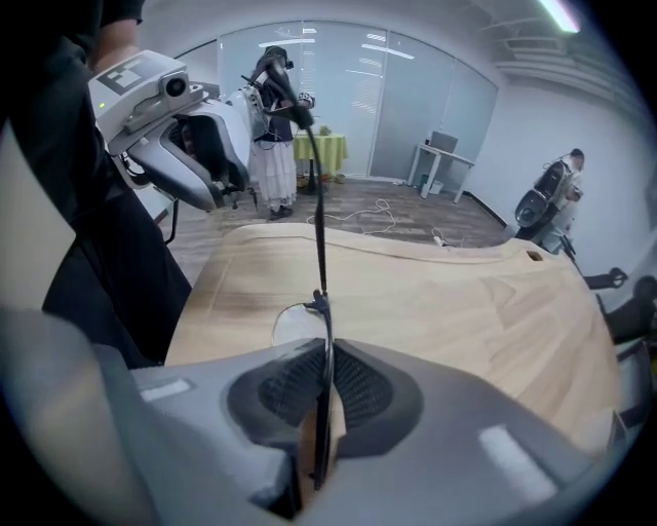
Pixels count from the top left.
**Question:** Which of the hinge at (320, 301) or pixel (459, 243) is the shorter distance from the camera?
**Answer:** the hinge at (320, 301)

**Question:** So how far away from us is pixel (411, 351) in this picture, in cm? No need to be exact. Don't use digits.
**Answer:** eleven centimetres

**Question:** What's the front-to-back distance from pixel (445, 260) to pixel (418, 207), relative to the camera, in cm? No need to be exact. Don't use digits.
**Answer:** one hundred eighty-five centimetres

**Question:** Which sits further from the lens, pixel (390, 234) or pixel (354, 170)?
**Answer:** pixel (354, 170)

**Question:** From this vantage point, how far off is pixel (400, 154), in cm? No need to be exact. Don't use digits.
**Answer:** two hundred twenty-five centimetres

